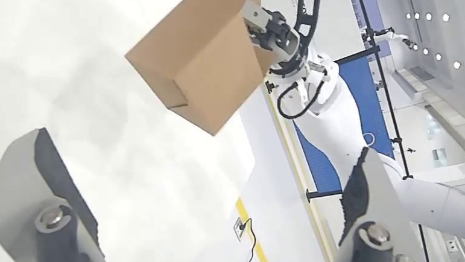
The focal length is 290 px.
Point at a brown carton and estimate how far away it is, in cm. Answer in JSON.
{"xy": [199, 60], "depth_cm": 22.9}
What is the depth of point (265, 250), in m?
2.213
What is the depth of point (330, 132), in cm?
49.6
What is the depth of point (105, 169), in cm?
38.7
